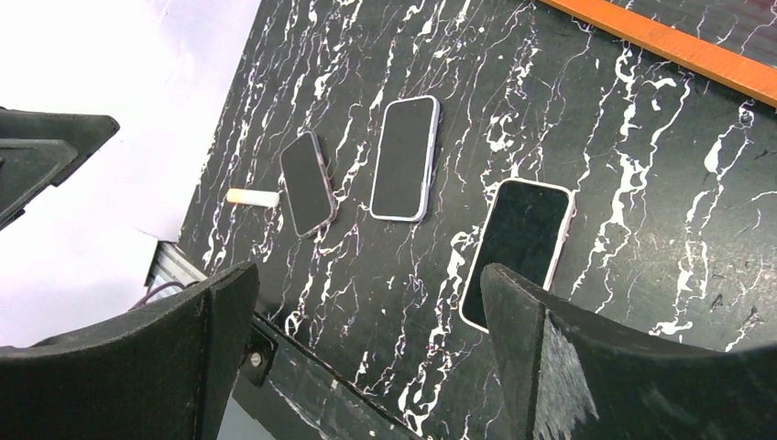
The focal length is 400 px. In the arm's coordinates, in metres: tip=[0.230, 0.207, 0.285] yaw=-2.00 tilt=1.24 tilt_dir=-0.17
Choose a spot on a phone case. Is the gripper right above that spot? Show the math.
Phone case: at (416, 217)
Going straight down, the gripper lands at: (554, 308)
Error right in the picture: about -0.132 m
Error up in the picture: about 0.106 m
Picture right, in the arm's axes = (cos(yaw), sin(yaw)) = (cos(-2.00), sin(-2.00)) = (-0.416, -0.909)
Picture up, in the arm's axes = (-sin(yaw), cos(yaw)) = (0.909, -0.416)
Move = error right * picture right + error up * picture up = -0.132 * (-0.416, -0.909) + 0.106 * (0.909, -0.416) = (0.151, 0.076) m
Goal = tip + move = (0.230, 0.207) + (0.151, 0.076) = (0.381, 0.283) m
Length of the move = sqrt(0.151^2 + 0.076^2) = 0.169 m
Lined up (within 0.02 m)? 0.169 >= 0.02, so no
